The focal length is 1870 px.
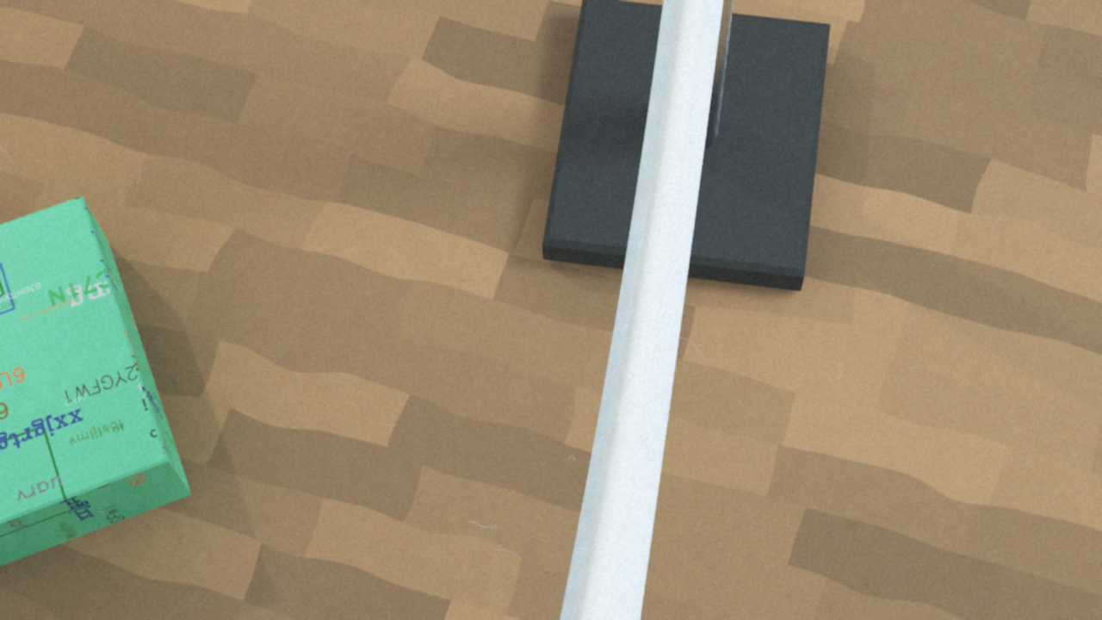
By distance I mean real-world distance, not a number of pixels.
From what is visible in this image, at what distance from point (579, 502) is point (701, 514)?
3.8cm

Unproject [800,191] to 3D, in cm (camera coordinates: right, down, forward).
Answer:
(8.0, -3.8, 59.9)

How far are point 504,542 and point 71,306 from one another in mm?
150

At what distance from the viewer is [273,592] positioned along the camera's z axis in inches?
22.34

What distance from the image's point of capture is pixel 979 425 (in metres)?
0.582

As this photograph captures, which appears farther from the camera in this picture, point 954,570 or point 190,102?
point 190,102

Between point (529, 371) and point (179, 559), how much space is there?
12.3cm

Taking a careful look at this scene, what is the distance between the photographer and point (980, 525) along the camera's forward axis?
1.870 ft

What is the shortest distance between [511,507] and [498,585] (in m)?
0.025

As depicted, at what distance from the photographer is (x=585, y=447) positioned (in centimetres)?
58.3

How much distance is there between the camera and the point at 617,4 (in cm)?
62.7

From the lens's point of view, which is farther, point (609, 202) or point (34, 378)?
point (609, 202)

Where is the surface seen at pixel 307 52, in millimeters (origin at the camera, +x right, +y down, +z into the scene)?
(-83, -88, 640)

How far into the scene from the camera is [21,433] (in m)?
0.552

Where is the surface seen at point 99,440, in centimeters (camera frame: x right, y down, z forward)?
(-13.3, 3.9, 55.1)

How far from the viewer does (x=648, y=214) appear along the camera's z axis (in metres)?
0.386

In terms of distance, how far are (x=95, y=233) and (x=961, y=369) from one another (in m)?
0.275

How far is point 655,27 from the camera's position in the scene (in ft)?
2.045

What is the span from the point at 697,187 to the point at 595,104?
0.654 ft

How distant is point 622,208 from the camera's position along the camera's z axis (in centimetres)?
59.8
